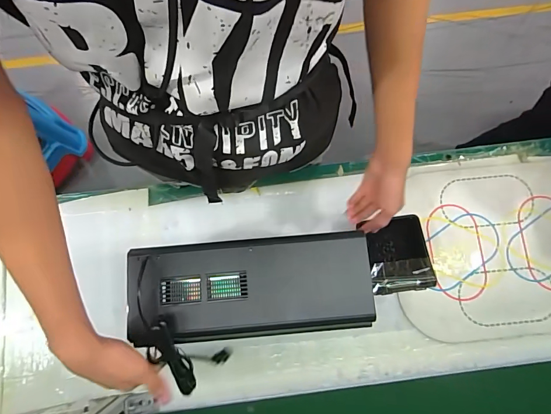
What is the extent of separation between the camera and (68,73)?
157.2cm

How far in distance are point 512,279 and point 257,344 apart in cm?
51.3

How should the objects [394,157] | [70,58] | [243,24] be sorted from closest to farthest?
[243,24], [70,58], [394,157]

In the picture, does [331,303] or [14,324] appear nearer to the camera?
[331,303]

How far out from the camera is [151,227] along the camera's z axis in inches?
28.19

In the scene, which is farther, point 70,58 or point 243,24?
point 70,58

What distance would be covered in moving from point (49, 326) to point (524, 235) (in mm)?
816

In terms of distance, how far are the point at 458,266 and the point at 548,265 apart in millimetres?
176

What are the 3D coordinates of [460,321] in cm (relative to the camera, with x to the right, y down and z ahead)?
(35.7, 22.1, 68.4)

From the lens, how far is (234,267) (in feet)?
1.710

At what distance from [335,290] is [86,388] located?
50.6 cm

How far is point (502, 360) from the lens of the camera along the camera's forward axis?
2.200 ft

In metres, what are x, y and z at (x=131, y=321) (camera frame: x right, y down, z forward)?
(-0.205, 0.162, 0.505)

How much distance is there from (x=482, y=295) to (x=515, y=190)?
0.770 ft

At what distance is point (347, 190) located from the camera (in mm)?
710

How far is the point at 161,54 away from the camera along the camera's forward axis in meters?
0.293

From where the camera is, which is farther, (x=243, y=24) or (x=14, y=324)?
(x=14, y=324)

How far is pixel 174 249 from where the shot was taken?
1.714 ft

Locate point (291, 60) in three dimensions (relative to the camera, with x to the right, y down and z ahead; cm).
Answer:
(1.4, -13.1, 31.7)

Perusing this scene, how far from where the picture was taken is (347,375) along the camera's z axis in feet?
2.177

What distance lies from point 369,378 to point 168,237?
18.54 inches

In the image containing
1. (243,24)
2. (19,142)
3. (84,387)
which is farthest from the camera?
(84,387)

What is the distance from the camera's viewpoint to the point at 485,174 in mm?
755
